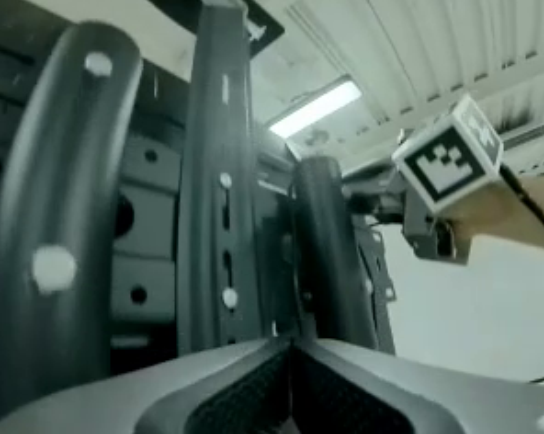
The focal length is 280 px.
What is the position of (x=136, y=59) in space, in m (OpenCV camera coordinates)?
(-0.071, -0.081, 0.126)

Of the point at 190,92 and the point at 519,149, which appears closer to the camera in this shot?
the point at 190,92

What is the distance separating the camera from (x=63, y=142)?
3.40 inches

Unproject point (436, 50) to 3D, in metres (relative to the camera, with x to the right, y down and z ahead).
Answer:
(1.183, -1.199, 1.624)

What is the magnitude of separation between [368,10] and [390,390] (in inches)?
74.50

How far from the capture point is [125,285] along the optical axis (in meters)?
0.135

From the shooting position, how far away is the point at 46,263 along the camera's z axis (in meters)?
0.071

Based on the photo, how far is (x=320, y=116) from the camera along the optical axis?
164.6cm

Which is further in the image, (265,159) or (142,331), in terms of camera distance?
(265,159)

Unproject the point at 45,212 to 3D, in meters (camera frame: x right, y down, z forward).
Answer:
(-0.072, -0.001, 0.075)

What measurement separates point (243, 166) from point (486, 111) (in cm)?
317.2

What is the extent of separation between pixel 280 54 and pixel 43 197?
1894 mm

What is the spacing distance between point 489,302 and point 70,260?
1.391m

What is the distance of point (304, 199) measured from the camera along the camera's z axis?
0.825ft

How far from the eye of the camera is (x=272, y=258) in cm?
22.8

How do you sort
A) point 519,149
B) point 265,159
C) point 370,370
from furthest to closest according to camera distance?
point 519,149 → point 265,159 → point 370,370

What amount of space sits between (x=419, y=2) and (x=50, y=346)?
203.9cm

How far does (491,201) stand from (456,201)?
46 millimetres

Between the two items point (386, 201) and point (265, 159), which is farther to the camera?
point (265, 159)

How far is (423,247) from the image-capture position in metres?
0.274

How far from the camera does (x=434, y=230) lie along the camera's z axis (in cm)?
25.8

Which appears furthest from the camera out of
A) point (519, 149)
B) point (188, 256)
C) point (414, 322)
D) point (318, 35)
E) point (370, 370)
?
point (519, 149)

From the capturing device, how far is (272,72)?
5.876ft
